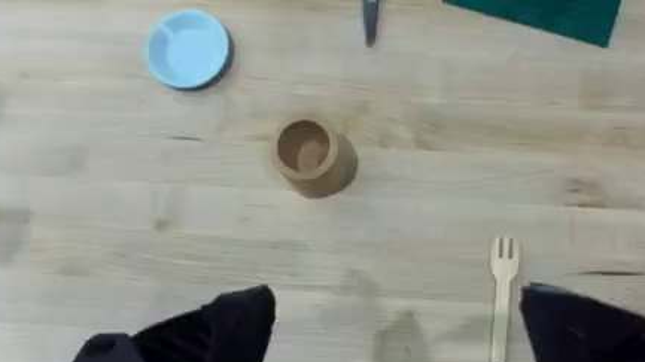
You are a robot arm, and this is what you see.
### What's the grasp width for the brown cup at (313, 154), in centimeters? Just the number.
7

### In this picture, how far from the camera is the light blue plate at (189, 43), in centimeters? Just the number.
52

